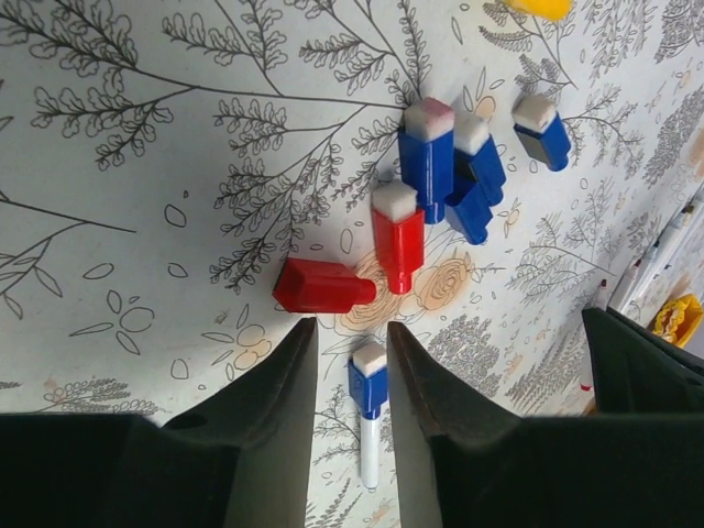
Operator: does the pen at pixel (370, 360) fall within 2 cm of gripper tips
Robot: no
